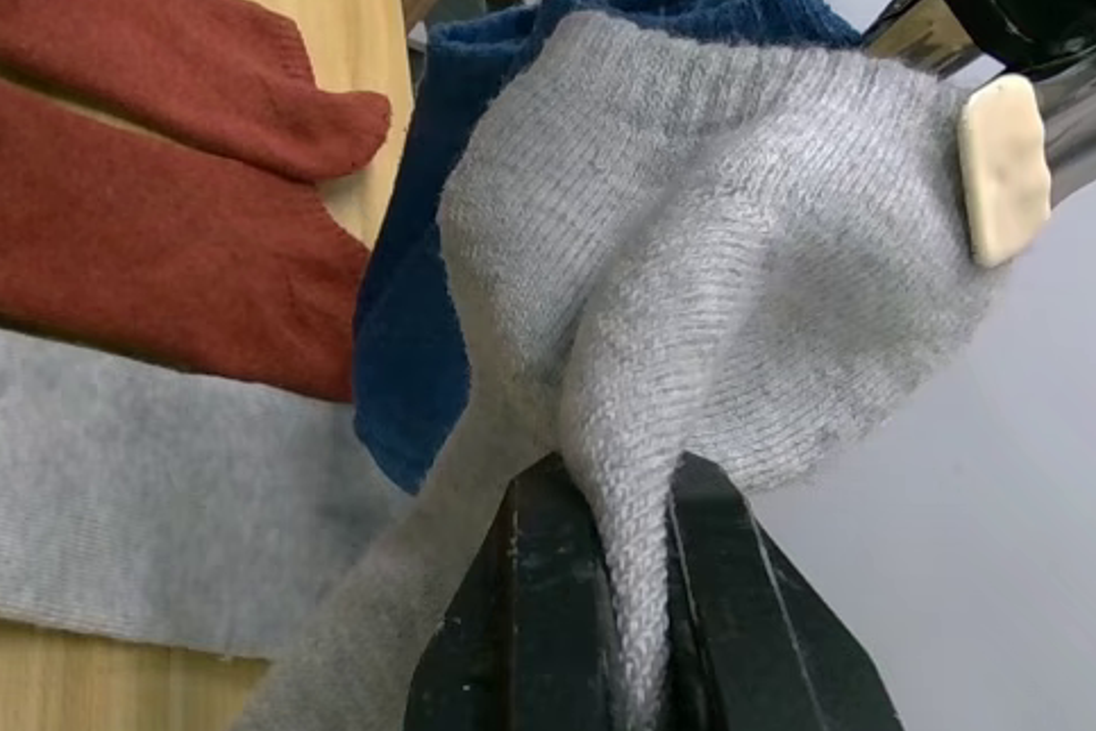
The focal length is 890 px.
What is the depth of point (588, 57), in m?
0.108
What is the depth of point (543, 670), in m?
0.061
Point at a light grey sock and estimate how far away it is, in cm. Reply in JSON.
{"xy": [5, 475], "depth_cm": 22.5}
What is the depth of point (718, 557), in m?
0.069
